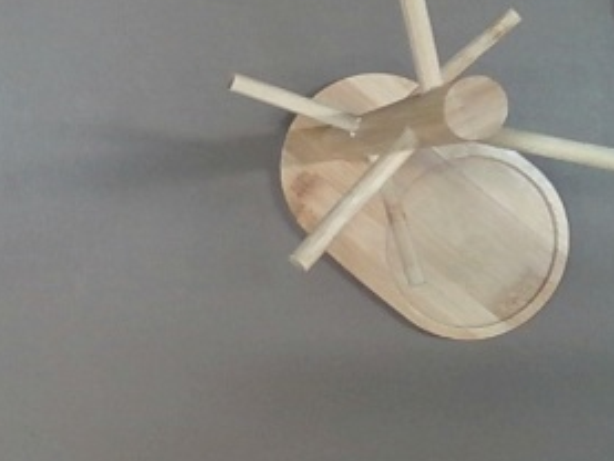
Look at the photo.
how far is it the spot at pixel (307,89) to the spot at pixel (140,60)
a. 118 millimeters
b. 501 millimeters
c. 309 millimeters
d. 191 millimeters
a
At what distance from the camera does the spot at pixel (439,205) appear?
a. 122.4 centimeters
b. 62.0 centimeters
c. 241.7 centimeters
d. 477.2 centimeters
b
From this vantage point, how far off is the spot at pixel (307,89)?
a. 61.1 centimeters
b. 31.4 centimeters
a
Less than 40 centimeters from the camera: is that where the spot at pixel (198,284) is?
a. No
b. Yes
a
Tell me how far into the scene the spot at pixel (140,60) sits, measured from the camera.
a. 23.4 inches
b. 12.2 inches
a
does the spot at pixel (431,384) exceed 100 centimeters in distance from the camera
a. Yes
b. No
b
